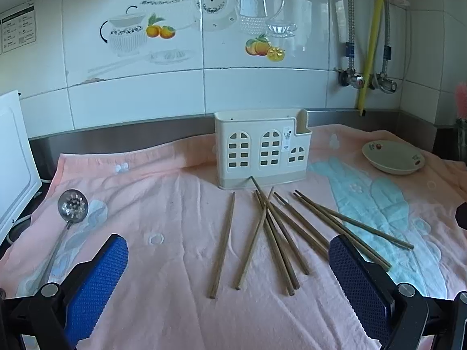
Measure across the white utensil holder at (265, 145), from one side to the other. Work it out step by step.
Real size ≈ 15.5 cm
Edge pixels: (262, 110), (266, 184)
Size in pixels = √((266 − 262)² + (184 − 110)²) = 74 px
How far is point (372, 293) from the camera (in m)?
0.068
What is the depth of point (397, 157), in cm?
58.3
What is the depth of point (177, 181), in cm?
52.0
